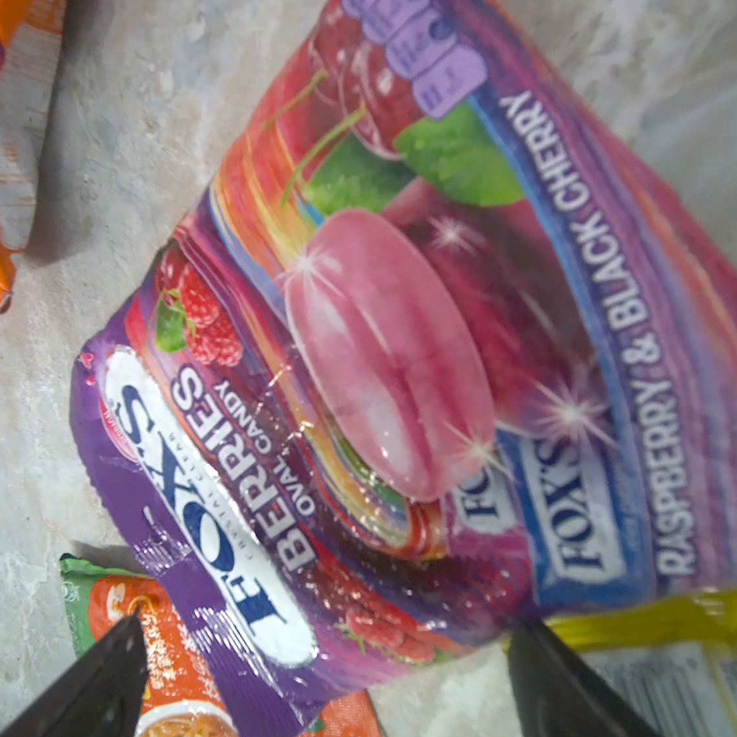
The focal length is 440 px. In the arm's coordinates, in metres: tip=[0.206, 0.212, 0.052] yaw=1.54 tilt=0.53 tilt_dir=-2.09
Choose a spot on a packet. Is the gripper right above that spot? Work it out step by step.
Packet: pixel (578, 458)
Spot straight below the gripper: (324, 642)
Gap right in the image ≈ 0.044 m
Gap up in the image ≈ 0.043 m
Image right, in the arm's axes = (cos(yaw), sin(yaw)) = (cos(1.54), sin(1.54)) = (0.031, 1.000)
Image up, in the arm's axes = (-sin(yaw), cos(yaw)) = (-1.000, 0.031)
Move = gap right × image right + gap up × image up = 0.044 × (0.031, 1.000) + 0.043 × (-1.000, 0.031) = (-0.042, 0.045) m
Target = tip + move = (0.206, 0.212) + (-0.042, 0.045) = (0.164, 0.257) m
Length of the move = √((-0.042)² + 0.045²) = 0.062 m
Lined up (within 0.02 m)? 0.062 ≥ 0.02, so no
